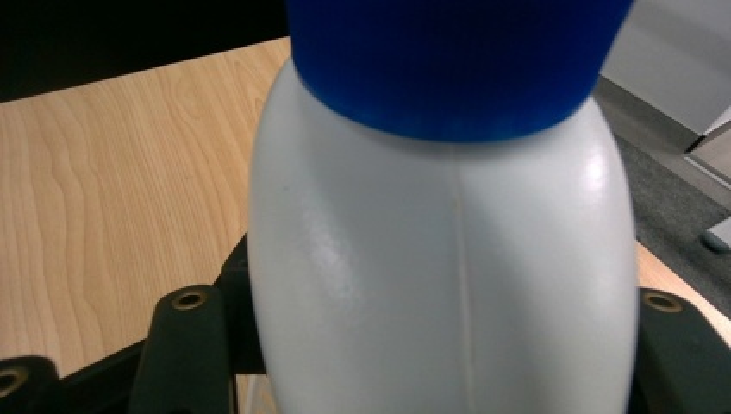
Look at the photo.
Question: What depth does the camera see the surface at (676, 180) at, in centimeters? No need to be exact.
Answer: 120 centimetres

Question: What depth does the camera see the surface at (662, 25) at, in centimeters? No need to be exact.
Answer: 119 centimetres

Question: What depth does the camera see the surface at (647, 161) at, in centimeters? No need to be exact.
Answer: 124 centimetres

Question: What depth does the camera see the surface at (68, 206) at, in centimeters? No need to be exact.
Answer: 29 centimetres

Question: What depth does the camera see the surface at (697, 47) at, in centimeters? No need to be exact.
Answer: 114 centimetres

Question: What depth does the camera see the surface at (695, 135) at, in centimeters? No need to be exact.
Answer: 123 centimetres

Question: How far does the surface at (654, 102) lie from the point of view of this shot, in centimeters? No need to be exact.
Answer: 130 centimetres

